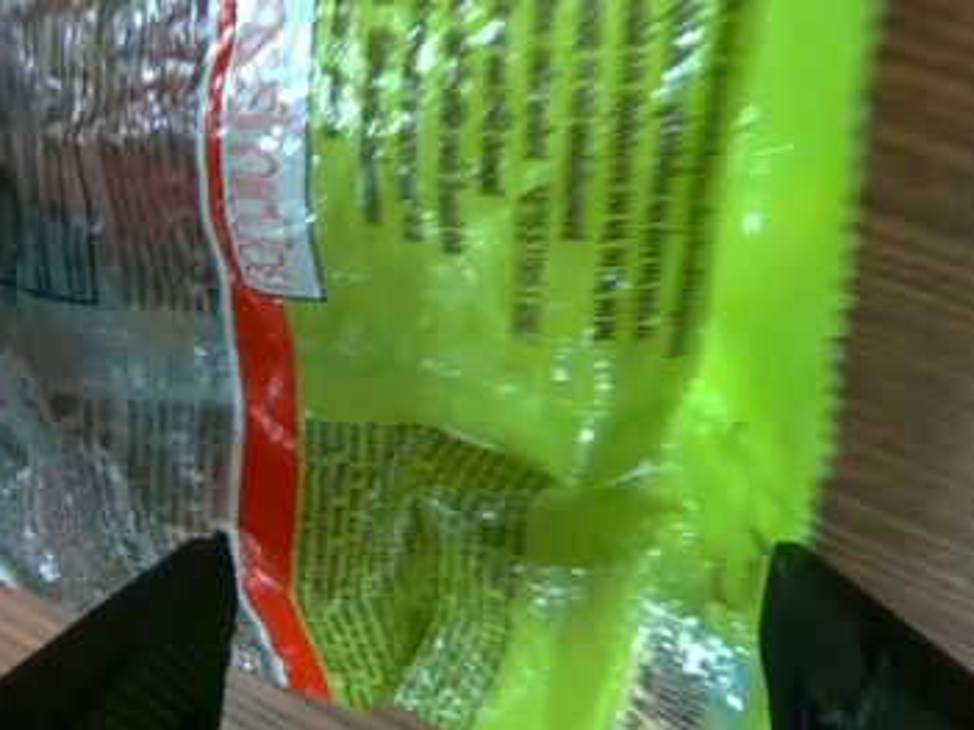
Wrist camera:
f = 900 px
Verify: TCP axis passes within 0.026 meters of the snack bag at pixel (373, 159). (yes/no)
no

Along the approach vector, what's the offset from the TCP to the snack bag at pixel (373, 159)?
31 millimeters from the fingertips.

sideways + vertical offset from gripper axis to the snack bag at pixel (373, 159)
It's 15 millimeters left and 36 millimeters up in the gripper's frame.

